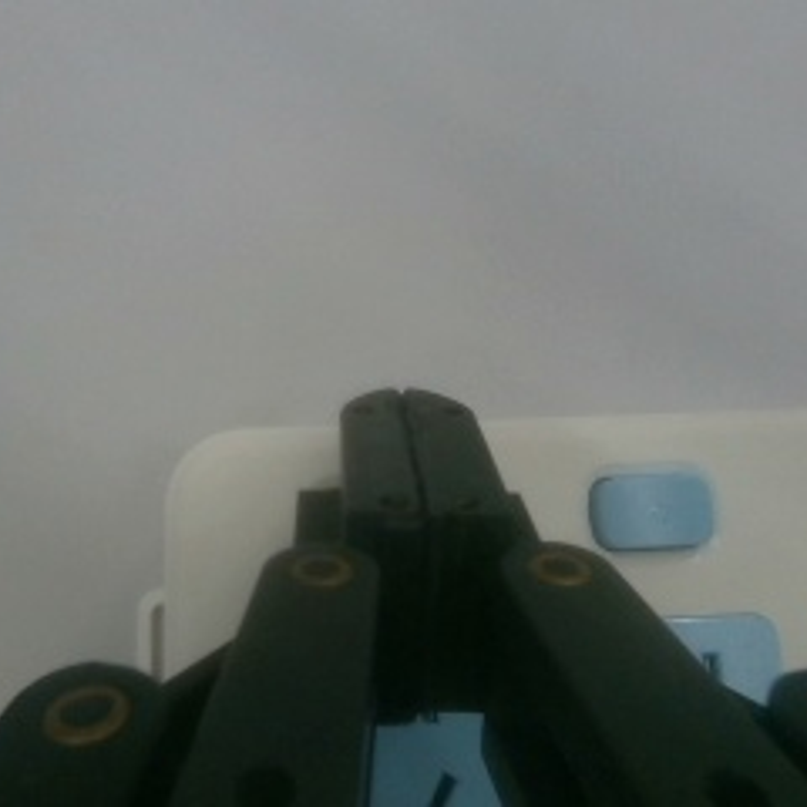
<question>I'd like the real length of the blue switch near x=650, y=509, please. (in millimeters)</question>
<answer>Maybe 19 millimeters.</answer>
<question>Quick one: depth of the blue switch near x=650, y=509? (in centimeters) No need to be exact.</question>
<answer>Around 11 centimeters.</answer>
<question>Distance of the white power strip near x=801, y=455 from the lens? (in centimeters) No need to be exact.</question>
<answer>Estimated at 12 centimeters.</answer>
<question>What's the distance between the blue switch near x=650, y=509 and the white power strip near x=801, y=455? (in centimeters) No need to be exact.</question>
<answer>It comes to 3 centimeters.</answer>
